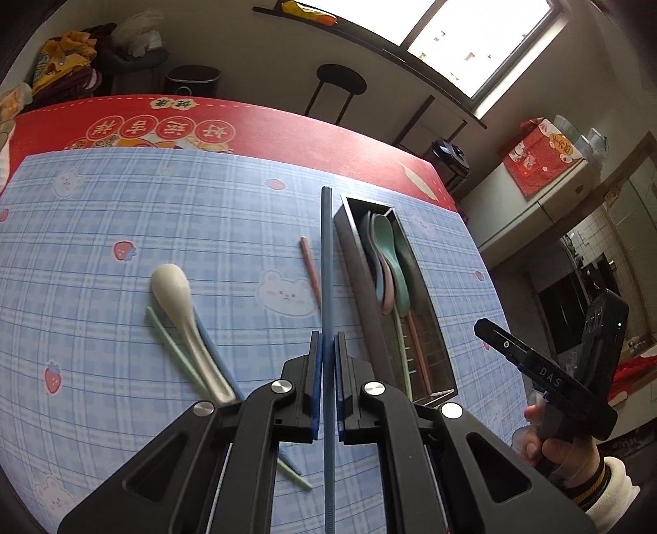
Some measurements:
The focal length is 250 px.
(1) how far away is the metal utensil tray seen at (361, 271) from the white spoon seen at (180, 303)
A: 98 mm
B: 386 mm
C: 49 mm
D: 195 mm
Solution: D
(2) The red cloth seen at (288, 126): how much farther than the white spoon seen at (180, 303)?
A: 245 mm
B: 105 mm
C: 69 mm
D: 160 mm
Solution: A
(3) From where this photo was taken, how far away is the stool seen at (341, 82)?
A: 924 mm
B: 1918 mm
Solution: A
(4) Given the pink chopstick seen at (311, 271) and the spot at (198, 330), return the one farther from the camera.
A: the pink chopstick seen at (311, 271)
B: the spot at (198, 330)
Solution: A
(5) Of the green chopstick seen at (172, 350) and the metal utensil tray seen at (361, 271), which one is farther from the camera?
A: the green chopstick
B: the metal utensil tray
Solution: B
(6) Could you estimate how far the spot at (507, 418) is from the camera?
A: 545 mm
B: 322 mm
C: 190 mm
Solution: B
